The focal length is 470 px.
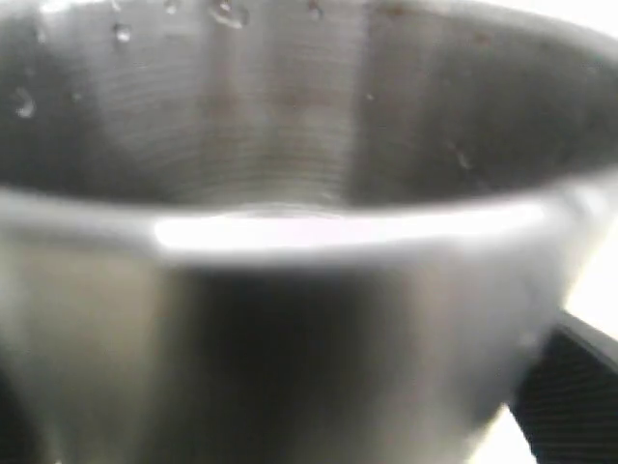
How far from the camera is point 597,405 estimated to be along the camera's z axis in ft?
0.271

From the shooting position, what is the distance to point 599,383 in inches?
3.24

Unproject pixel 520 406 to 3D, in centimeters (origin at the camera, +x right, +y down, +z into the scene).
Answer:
(4.8, 4.4, 10.8)

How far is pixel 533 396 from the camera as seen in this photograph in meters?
0.103

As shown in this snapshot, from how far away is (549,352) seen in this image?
9.7 centimetres

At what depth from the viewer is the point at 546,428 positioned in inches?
3.87

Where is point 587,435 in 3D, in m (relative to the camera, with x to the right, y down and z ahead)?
(0.050, 0.040, 0.085)

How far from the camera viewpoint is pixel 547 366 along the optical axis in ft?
0.323

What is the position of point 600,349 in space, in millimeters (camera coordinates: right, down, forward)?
(52, 25, 85)

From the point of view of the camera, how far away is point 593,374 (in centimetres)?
8.4

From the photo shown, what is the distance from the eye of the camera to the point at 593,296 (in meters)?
0.239

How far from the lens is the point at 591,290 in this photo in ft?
0.796
